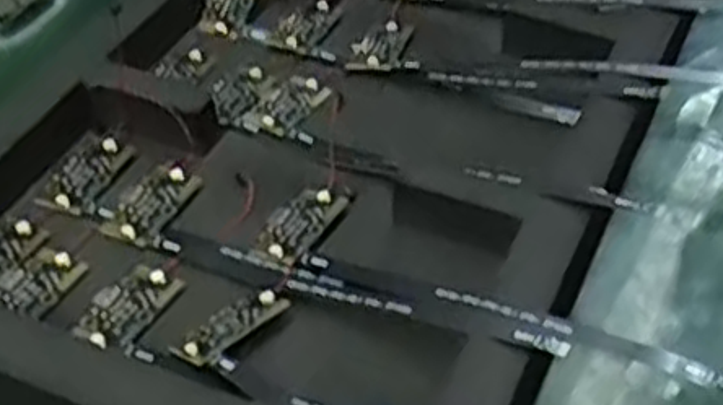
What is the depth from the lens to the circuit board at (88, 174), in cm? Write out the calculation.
Edges: (114, 135), (60, 209)
True span across the line of sight ≈ 3.4 cm
Apparent span = √((114 − 60)² + (209 − 135)²) = 92 px
Focal length ≈ 1000 px
Distance from the camera = focal length × true span ÷ apparent span = 1000 × 3.4 ÷ 92 = 37.0 cm
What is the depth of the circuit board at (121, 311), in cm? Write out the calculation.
Edges: (169, 267), (96, 347)
True span across the line of sight ≈ 3.6 cm
Apparent span = √((169 − 96)² + (347 − 267)²) = 108 px
Distance from the camera = focal length × true span ÷ apparent span = 1000 × 3.6 ÷ 108 = 33.3 cm
